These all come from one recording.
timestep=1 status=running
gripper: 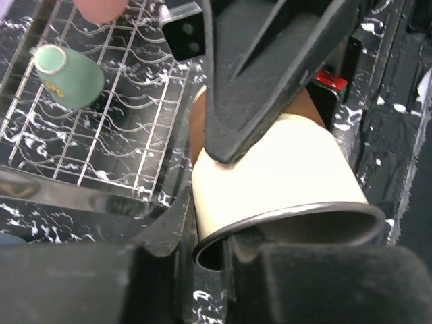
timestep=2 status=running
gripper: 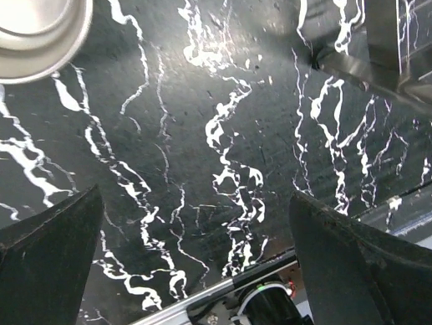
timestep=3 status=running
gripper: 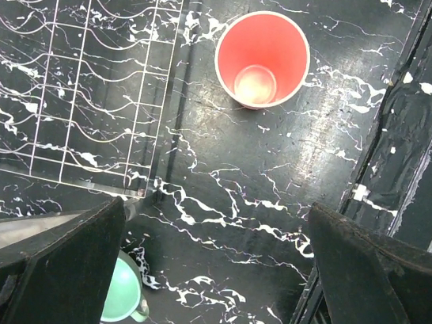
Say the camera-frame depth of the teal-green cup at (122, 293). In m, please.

approximately 0.390 meters

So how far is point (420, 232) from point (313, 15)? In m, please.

approximately 0.319 meters

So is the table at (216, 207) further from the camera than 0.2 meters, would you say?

yes

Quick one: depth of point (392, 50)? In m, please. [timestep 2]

approximately 0.226 meters

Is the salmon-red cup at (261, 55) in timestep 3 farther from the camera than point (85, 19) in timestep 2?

yes

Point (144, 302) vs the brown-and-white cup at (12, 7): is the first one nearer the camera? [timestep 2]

no

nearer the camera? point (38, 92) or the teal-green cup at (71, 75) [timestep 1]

the teal-green cup at (71, 75)

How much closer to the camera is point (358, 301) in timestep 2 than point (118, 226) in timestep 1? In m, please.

0.309 meters

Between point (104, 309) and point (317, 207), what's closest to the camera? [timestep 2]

point (317, 207)

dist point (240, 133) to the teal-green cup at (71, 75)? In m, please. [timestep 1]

approximately 0.348 meters

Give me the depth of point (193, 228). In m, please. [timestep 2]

approximately 0.348 meters

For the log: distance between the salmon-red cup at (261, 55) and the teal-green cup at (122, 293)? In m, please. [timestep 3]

approximately 0.342 meters

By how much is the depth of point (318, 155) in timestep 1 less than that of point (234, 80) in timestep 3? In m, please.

0.295 meters

